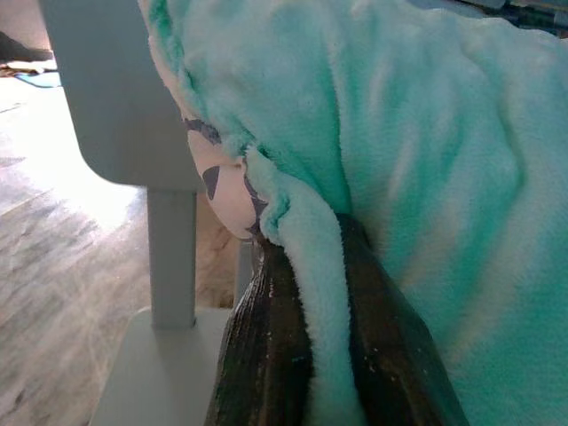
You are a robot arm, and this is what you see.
Along the viewing direction, how far away is the surface at <516, 120>, in cm? Answer: 9.7 cm.
How far off is the surface at <339, 259> from the surface at <241, 129>, in cm? Answer: 4.7 cm.
Looking at this photo, what's the depth of the surface at <183, 64>, in cm? Answer: 10.9 cm.
How far back from the lens is the surface at <102, 259>, in cm? Answer: 91.7 cm.
